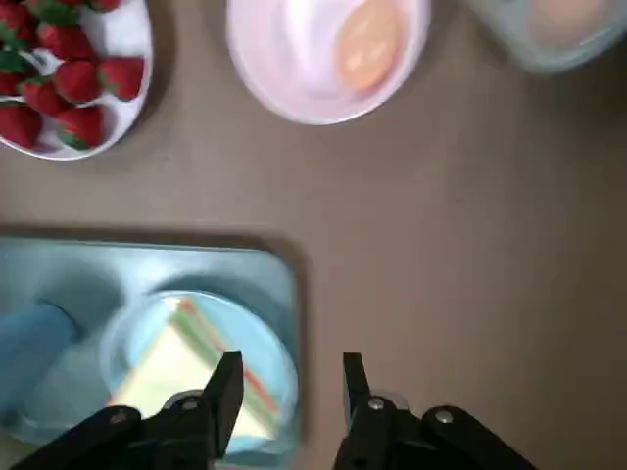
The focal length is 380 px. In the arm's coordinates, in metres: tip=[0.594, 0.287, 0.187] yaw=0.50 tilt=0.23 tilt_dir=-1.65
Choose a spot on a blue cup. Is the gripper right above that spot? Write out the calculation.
Blue cup: pixel (37, 332)
Going straight down, the gripper lands at: (332, 236)
Offset right in the image ≈ -0.265 m
Offset up in the image ≈ -0.085 m
Image right, in the arm's axes = (cos(yaw), sin(yaw)) = (cos(0.50), sin(0.50)) = (0.878, 0.479)
Image up, in the arm's axes = (-sin(yaw), cos(yaw)) = (-0.479, 0.878)
Move = offset right × image right + offset up × image up = -0.265 × (0.878, 0.479) + (-0.085) × (-0.479, 0.878) = (-0.192, -0.202) m
Goal = tip + move = (0.594, 0.287) + (-0.192, -0.202) = (0.402, 0.085) m
Length of the move = √((-0.192)² + (-0.202)²) = 0.279 m
Lined up (within 0.02 m)? 0.279 ≥ 0.02, so no
